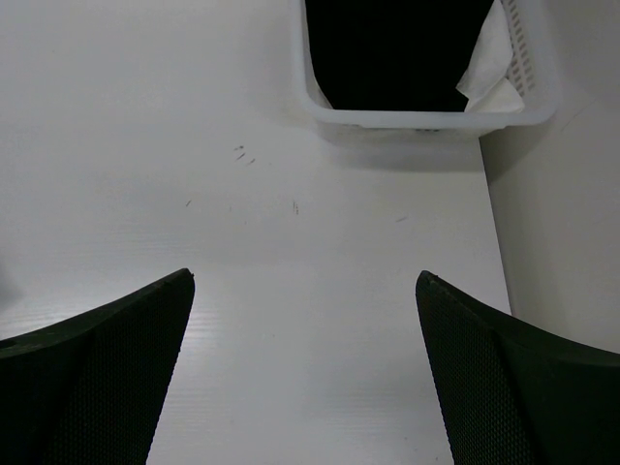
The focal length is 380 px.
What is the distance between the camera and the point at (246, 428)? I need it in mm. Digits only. 358
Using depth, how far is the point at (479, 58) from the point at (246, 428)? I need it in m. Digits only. 0.476
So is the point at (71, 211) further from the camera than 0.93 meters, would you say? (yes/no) No
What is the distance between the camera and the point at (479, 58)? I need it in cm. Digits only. 44.5
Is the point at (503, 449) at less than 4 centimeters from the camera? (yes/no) No
